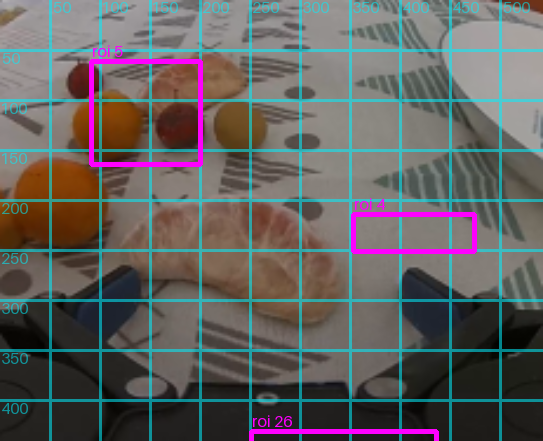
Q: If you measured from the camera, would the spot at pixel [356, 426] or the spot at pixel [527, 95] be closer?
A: the spot at pixel [356, 426]
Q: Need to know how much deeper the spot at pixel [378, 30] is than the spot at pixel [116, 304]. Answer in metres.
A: about 0.184 m
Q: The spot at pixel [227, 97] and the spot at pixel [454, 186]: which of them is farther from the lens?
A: the spot at pixel [227, 97]
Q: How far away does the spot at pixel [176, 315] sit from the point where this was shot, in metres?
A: about 0.151 m
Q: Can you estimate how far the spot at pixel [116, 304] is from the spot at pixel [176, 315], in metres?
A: about 0.036 m
